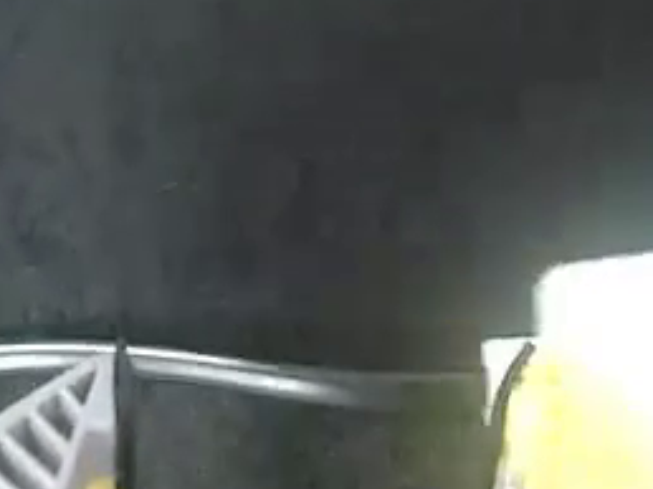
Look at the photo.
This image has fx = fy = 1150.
Pixel x=350, y=226 has a depth from the camera of 5.8 in.
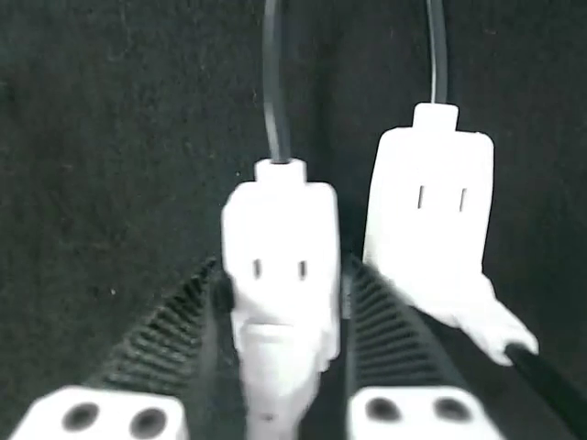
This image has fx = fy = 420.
Pixel x=570, y=321 has a depth from the camera of 5.3 in.
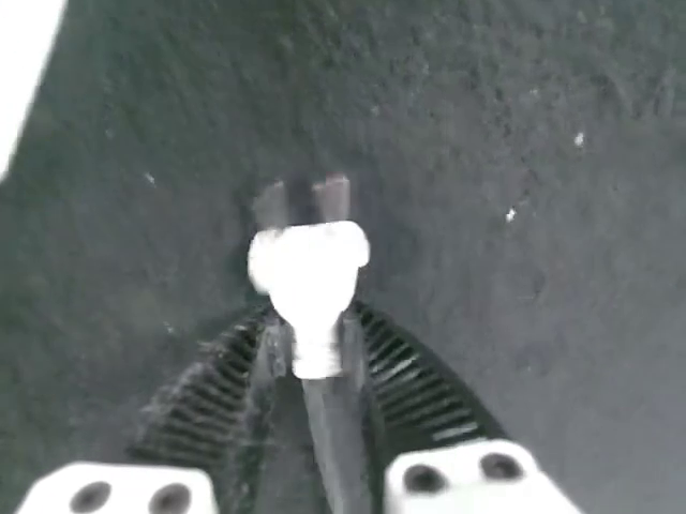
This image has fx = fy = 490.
The white two-prong plug at x=309, y=263 has a depth from the camera of 4.1 in.
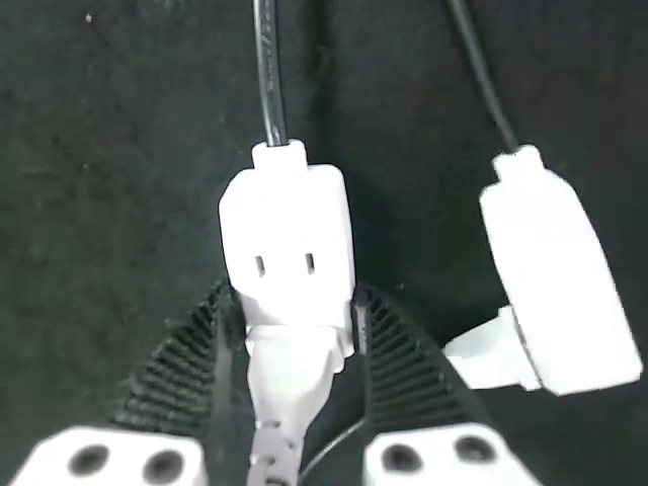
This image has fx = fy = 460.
The socket at x=286, y=238 has a depth from the camera of 4.2 in.
